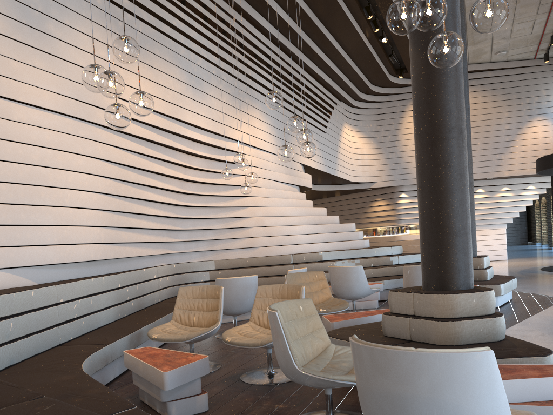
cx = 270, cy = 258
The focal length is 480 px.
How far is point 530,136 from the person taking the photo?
14.6 meters

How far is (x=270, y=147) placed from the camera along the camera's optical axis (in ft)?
30.2

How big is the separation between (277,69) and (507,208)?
33.7 feet

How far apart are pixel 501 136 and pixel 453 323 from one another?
13.5m

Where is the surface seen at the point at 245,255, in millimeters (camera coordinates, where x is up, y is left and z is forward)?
(66, 452, 8426)

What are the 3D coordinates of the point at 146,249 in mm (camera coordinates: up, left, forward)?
(131, 1687, 6458)

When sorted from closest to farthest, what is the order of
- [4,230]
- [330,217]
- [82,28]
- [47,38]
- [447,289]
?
1. [447,289]
2. [4,230]
3. [47,38]
4. [82,28]
5. [330,217]

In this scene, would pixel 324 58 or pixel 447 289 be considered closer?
pixel 447 289

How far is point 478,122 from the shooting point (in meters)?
14.8

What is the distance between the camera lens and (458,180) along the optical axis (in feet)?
11.4

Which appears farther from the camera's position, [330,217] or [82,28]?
[330,217]

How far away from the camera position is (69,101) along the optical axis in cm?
468

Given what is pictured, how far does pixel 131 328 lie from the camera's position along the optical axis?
4830mm

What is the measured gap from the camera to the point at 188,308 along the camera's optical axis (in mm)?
4791

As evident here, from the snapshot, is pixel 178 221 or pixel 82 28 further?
pixel 178 221

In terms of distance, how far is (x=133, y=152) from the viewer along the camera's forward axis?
576 cm

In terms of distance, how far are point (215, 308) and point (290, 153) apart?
1.66m

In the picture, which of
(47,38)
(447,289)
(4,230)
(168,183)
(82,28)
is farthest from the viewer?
(168,183)

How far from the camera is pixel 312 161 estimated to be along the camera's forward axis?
11469mm

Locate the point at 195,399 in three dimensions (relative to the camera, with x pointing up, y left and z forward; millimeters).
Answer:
(-969, 523, 3285)

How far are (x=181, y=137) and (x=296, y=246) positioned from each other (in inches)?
124

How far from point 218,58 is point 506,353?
21.1 feet

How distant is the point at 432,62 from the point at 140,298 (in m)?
4.86
